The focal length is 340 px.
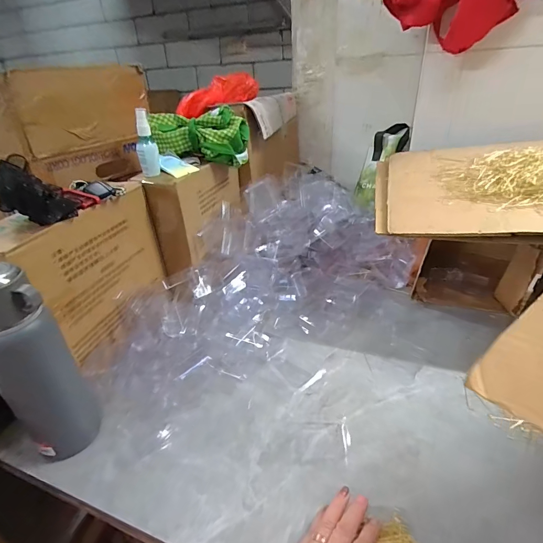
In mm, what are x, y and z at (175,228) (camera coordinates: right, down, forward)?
(-191, -86, 678)

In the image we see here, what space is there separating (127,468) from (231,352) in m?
0.22

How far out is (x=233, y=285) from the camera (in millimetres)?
674

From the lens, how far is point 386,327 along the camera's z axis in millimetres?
665

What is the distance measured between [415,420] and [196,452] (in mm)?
313

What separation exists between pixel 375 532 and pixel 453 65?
3.089 feet

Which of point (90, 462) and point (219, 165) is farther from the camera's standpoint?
point (219, 165)

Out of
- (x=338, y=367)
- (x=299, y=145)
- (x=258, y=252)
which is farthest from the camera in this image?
(x=299, y=145)

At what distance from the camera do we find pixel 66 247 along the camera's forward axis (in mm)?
498

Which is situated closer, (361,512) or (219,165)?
(361,512)

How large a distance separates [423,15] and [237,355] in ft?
2.51

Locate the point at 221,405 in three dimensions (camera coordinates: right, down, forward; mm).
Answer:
(-78, 209, 531)

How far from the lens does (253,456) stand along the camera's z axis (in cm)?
45.4

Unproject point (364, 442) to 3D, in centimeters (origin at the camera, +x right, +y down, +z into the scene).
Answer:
(12.7, 23.4, 46.8)

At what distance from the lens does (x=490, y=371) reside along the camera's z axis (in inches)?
10.94

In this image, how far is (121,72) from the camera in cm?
76.7

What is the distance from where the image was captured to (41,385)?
43.0 centimetres

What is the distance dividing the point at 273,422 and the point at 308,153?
913mm

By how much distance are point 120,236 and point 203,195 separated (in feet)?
0.68

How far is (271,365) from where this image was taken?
1.911ft

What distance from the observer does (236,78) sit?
2.754 ft

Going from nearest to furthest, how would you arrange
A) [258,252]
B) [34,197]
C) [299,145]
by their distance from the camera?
[34,197]
[258,252]
[299,145]
